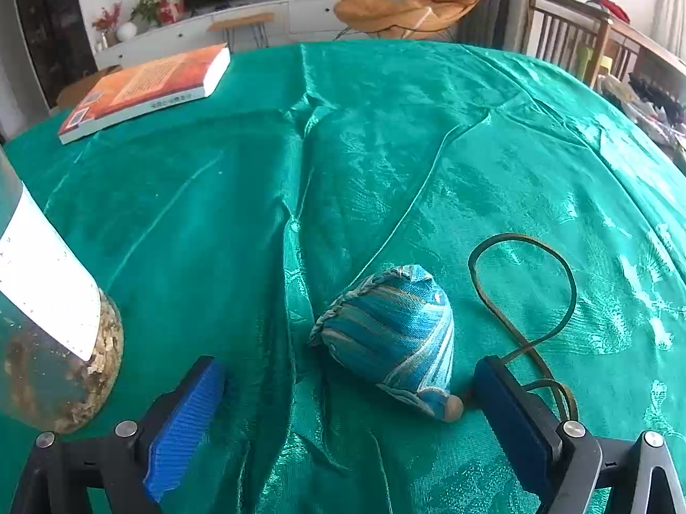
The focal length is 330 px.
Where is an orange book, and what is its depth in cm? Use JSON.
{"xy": [147, 84], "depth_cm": 27.6}
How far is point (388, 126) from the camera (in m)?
0.216
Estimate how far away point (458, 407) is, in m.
0.098
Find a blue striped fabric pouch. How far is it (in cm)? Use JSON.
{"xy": [396, 331], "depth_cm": 9.0}
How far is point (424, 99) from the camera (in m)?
0.249
